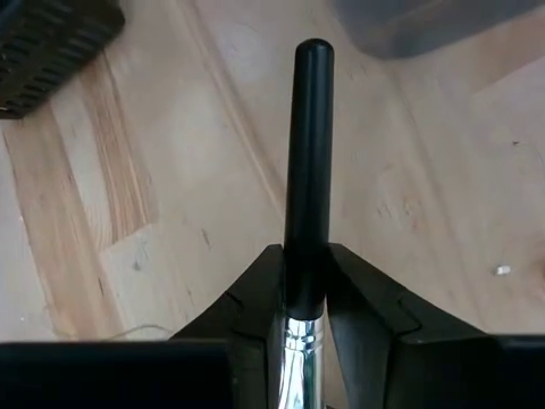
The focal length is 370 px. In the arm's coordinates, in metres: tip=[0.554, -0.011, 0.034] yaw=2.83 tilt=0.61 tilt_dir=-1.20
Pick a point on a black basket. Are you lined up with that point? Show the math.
Black basket: at (1, 49)
Where the gripper would land if lowered vertically: (313, 267)
Error right in the picture: about -0.134 m
Error up in the picture: about 0.088 m
Picture right, in the arm's axes = (cos(yaw), sin(yaw)) = (cos(2.83), sin(2.83)) = (-0.952, 0.307)
Picture up, in the arm's axes = (-sin(yaw), cos(yaw)) = (-0.307, -0.952)
Move = error right * picture right + error up * picture up = -0.134 * (-0.952, 0.307) + 0.088 * (-0.307, -0.952) = (0.101, -0.125) m
Target = tip + move = (0.554, -0.011) + (0.101, -0.125) = (0.655, -0.136) m
Distance to move = sqrt(0.101^2 + (-0.125)^2) = 0.161 m
Lined up (within 0.02 m)? 0.161 >= 0.02, so no
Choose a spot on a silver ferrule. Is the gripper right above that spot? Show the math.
Silver ferrule: at (302, 359)
Where the gripper would land if lowered vertically: (313, 267)
Error right in the picture: about -0.001 m
Error up in the picture: about -0.026 m
Picture right, in the arm's axes = (cos(yaw), sin(yaw)) = (cos(2.83), sin(2.83)) = (-0.952, 0.307)
Picture up, in the arm's axes = (-sin(yaw), cos(yaw)) = (-0.307, -0.952)
Move = error right * picture right + error up * picture up = -0.001 * (-0.952, 0.307) + (-0.026) * (-0.307, -0.952) = (0.009, 0.024) m
Target = tip + move = (0.554, -0.011) + (0.009, 0.024) = (0.563, 0.013) m
Distance to move = sqrt(0.009^2 + 0.024^2) = 0.026 m
Lined up (within 0.02 m)? 0.026 >= 0.02, so no
